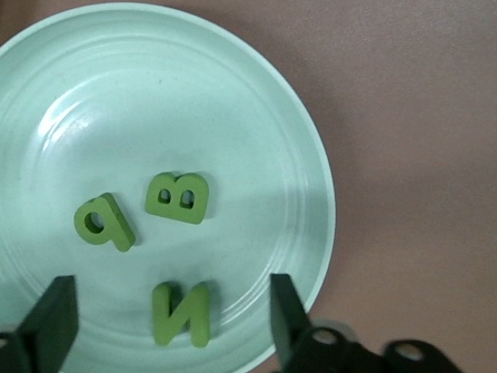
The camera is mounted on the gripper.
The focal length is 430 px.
Question: Relative to the gripper, is the mint green plate seen at 108,96 on the left? True or false?
Answer: true

Question: Looking at the image, is the small green letter seen at 101,224 situated on the gripper's left or right?
Answer: left

Question: Would a 90 mm advance of the TCP along its approach vector fall short of the mint green plate seen at 108,96? True or false?
Answer: false

Question: For the mint green plate seen at 108,96, give the up-or-down offset from the gripper's boresight in the wrist image. Give it in millimeters. A rough figure will do.
Answer: 71 mm up

Question: how far is the small green letter seen at 101,224 in front of gripper along the direction its pointing
Give it in millimeters. A rough figure will do.
Answer: about 69 mm

